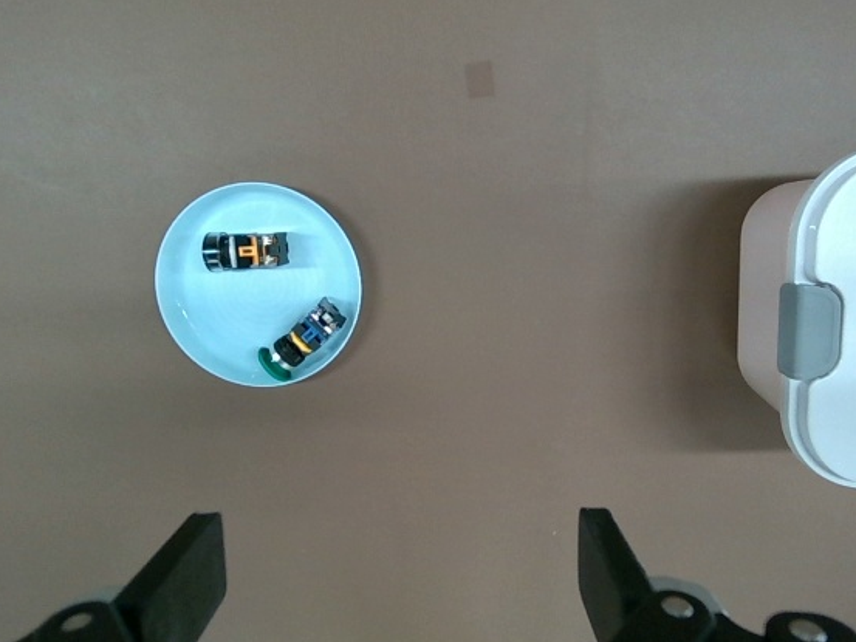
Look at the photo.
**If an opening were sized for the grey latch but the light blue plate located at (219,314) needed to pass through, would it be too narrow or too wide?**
too narrow

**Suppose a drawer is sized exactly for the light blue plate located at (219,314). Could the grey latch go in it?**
yes

